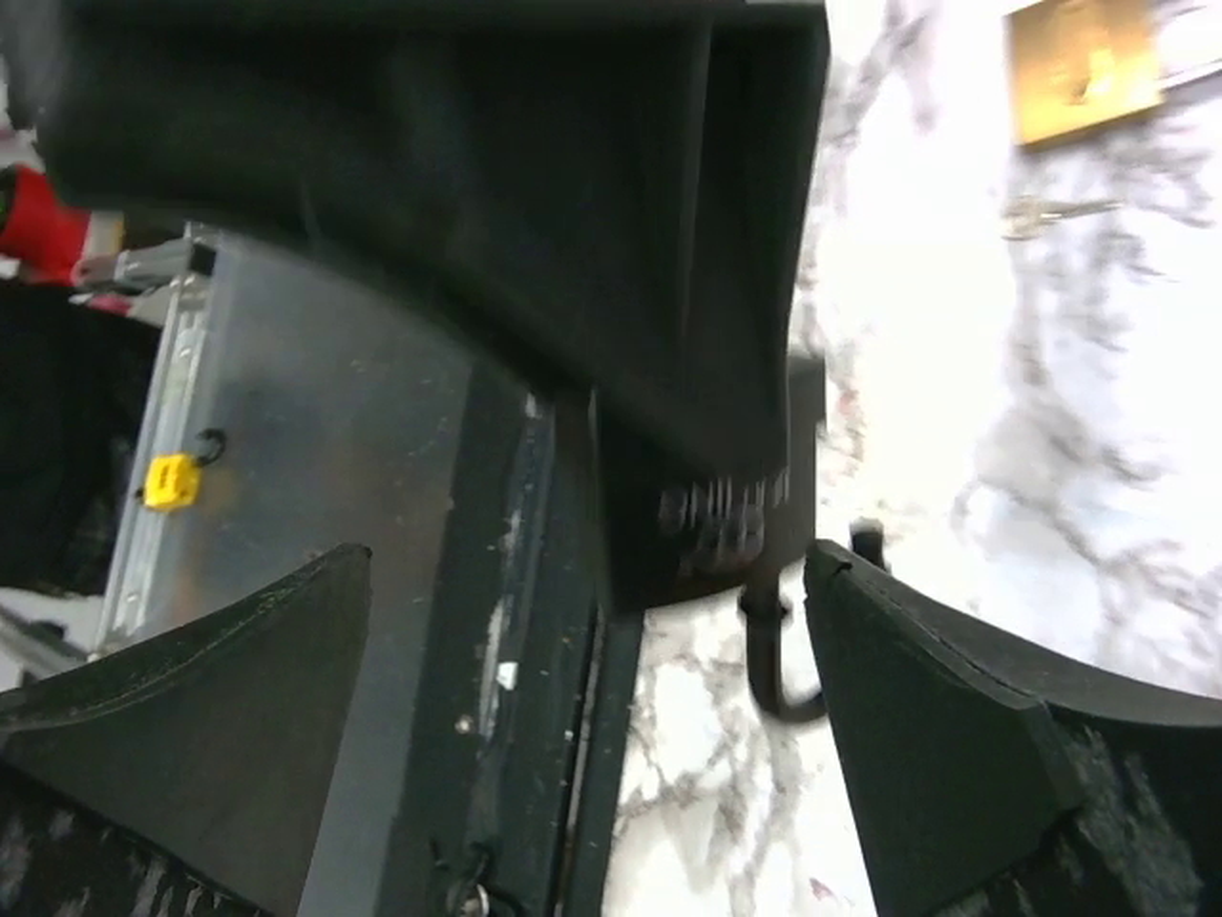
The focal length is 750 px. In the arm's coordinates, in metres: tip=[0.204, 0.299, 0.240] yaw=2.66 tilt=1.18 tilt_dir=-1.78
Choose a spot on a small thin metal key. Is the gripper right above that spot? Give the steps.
Small thin metal key: pixel (1024, 220)
Spot straight below the gripper: (585, 561)
Offset right in the image ≈ 0.080 m
Offset up in the image ≈ 0.162 m
Image right, in the arm's axes = (cos(yaw), sin(yaw)) = (cos(2.66), sin(2.66)) = (-0.886, 0.463)
Image up, in the arm's axes = (-sin(yaw), cos(yaw)) = (-0.463, -0.886)
Move = offset right * image right + offset up * image up = 0.080 * (-0.886, 0.463) + 0.162 * (-0.463, -0.886) = (-0.146, -0.106) m
Target = tip + move = (0.204, 0.299) + (-0.146, -0.106) = (0.058, 0.193) m
Length of the move = sqrt((-0.146)^2 + (-0.106)^2) = 0.180 m
Lined up (within 0.02 m)? 0.180 >= 0.02, so no
